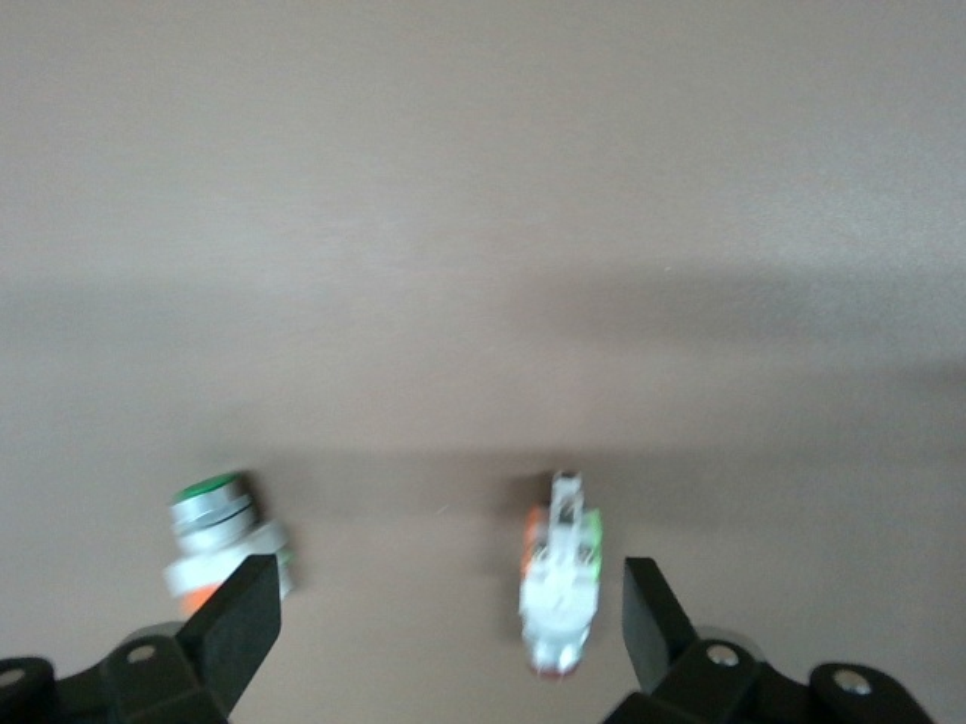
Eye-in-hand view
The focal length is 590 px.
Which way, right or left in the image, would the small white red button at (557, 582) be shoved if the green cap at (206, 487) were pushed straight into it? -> right
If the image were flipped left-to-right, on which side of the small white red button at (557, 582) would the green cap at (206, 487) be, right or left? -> right
